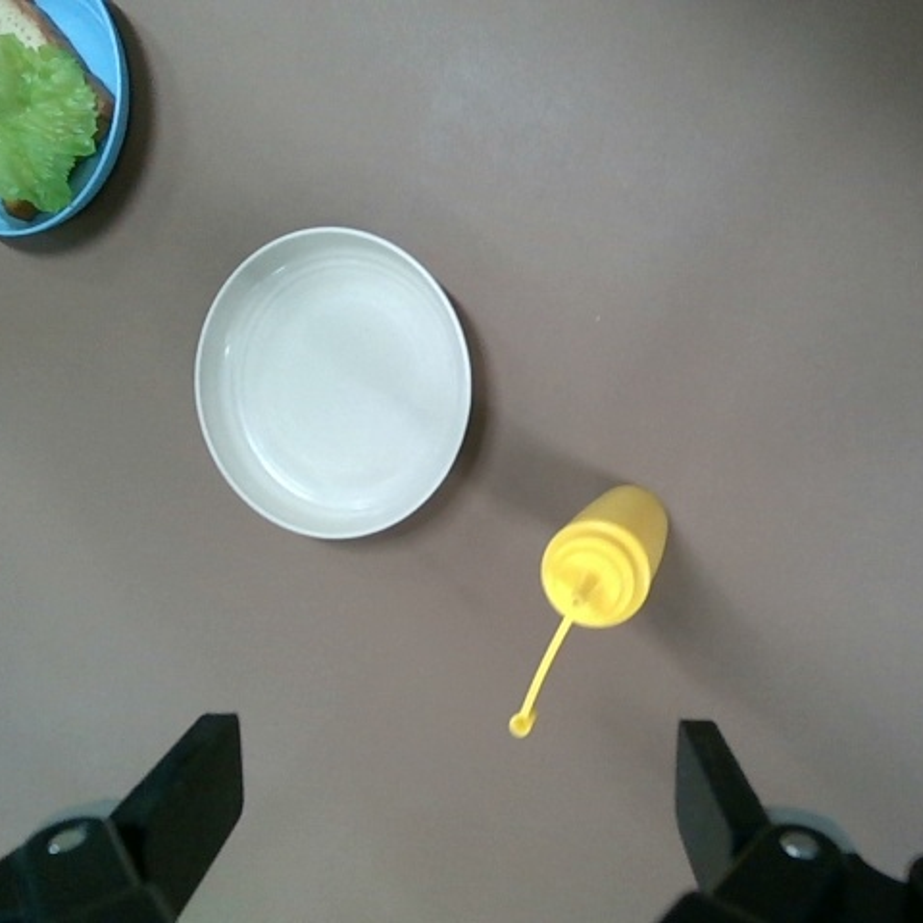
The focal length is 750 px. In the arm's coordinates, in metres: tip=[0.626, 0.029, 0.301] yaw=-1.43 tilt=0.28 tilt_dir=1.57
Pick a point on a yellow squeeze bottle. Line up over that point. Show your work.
Yellow squeeze bottle: at (600, 562)
Where the gripper would land: (586, 579)
Offset right in the picture: about 0.006 m
Offset up in the picture: about 0.007 m
Picture right, in the arm's axes = (cos(yaw), sin(yaw)) = (cos(-1.43), sin(-1.43)) = (0.140, -0.990)
Picture up, in the arm's axes = (-sin(yaw), cos(yaw)) = (0.990, 0.140)
Move = offset right * picture right + offset up * picture up = 0.006 * (0.140, -0.990) + 0.007 * (0.990, 0.140) = (0.008, -0.005) m
Target = tip + move = (0.626, 0.029) + (0.008, -0.005) = (0.634, 0.024) m
Distance to move = sqrt(0.008^2 + (-0.005)^2) = 0.009 m
Lined up already (within 0.02 m)? 0.009 < 0.02, so yes
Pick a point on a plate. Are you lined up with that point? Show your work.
Plate: at (331, 375)
Where the gripper would land: (586, 579)
Offset right in the picture: about -0.196 m
Offset up in the picture: about 0.095 m
Picture right, in the arm's axes = (cos(yaw), sin(yaw)) = (cos(-1.43), sin(-1.43)) = (0.140, -0.990)
Picture up, in the arm's axes = (-sin(yaw), cos(yaw)) = (0.990, 0.140)
Move = offset right * picture right + offset up * picture up = -0.196 * (0.140, -0.990) + 0.095 * (0.990, 0.140) = (0.067, 0.207) m
Target = tip + move = (0.626, 0.029) + (0.067, 0.207) = (0.693, 0.236) m
Distance to move = sqrt(0.067^2 + 0.207^2) = 0.218 m
Lined up (within 0.02 m)? 0.218 >= 0.02, so no
